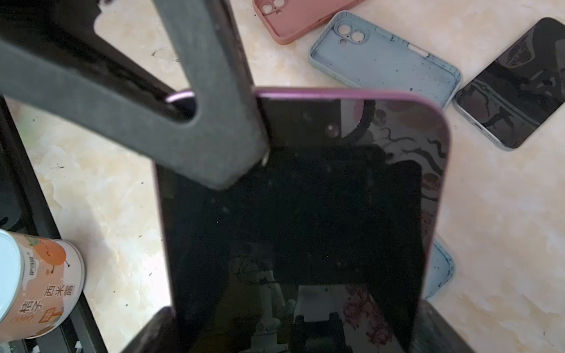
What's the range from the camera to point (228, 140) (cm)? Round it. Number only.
6
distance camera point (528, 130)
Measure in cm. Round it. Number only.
26
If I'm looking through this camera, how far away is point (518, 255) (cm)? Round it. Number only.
24
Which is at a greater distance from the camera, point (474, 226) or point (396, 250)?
point (474, 226)
